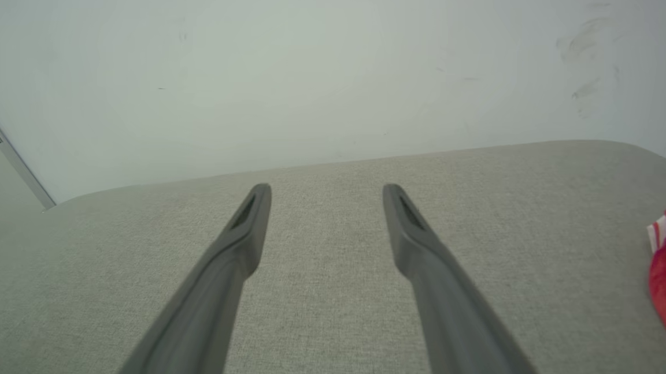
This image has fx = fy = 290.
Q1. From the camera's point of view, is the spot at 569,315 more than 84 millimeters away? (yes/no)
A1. Yes.

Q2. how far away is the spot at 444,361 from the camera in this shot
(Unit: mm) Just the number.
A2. 63

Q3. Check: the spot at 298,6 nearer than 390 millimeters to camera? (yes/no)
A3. No.

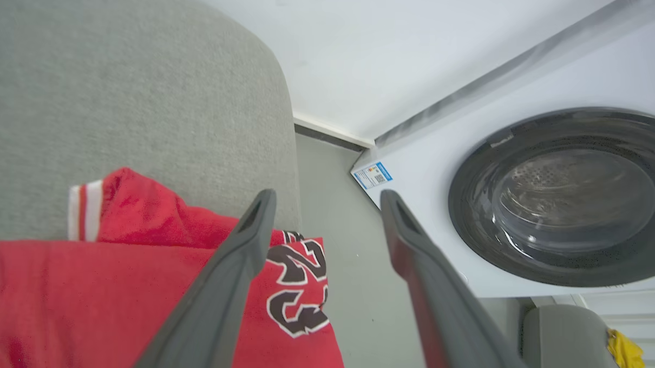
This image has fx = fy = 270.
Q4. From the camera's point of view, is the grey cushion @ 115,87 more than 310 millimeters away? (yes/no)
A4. No.

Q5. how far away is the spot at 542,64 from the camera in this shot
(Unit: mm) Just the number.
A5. 500

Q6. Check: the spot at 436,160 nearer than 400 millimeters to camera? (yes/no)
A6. No.

